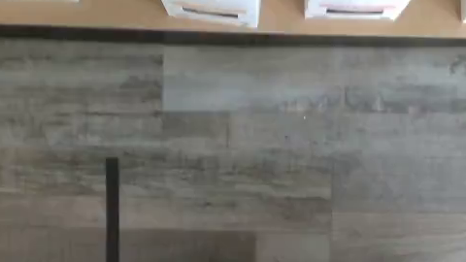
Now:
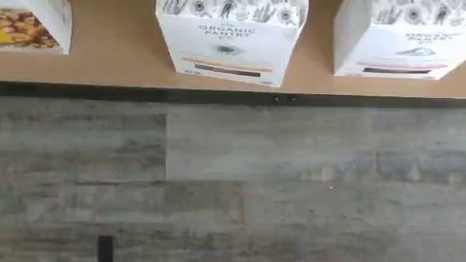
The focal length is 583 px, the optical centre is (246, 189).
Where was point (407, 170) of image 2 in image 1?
[371, 102]
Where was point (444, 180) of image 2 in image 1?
[404, 110]
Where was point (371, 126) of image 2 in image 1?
[340, 63]
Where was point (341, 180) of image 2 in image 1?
[313, 111]
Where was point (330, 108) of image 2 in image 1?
[305, 47]
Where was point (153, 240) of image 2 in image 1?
[152, 161]
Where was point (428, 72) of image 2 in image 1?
[382, 12]
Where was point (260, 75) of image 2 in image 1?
[238, 16]
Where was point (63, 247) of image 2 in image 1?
[77, 167]
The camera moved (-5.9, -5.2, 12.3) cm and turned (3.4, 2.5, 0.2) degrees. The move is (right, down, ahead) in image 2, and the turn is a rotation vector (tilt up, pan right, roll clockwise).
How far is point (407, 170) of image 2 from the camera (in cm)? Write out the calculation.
In image 1: (371, 102)
Lens distortion: small
Corrected for the turn = (371, 102) rotated by (-3.4, -2.5, -0.2) degrees = (344, 137)
Disparity in x = 344 - 407 = -63 px
Pixels from centre = 344 - 246 = 98 px
Depth = (focal length * move right - pixels from centre * move ahead) / disparity = (583 * (-5.9) - 98 * 12.3) / (-63) = (-3439.7 - 1205.4) / (-63) = -4645.1 / (-63) = 73.7 cm
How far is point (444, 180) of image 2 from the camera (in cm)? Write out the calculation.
In image 1: (404, 110)
Lens distortion: small
Corrected for the turn = (404, 110) rotated by (-3.4, -2.5, -0.2) degrees = (376, 145)
Disparity in x = 376 - 444 = -68 px
Pixels from centre = 376 - 246 = 130 px
Depth = (focal length * move right - pixels from centre * move ahead) / disparity = (583 * (-5.9) - 130 * 12.3) / (-68) = (-3439.7 - 1599) / (-68) = -5038.7 / (-68) = 74.1 cm
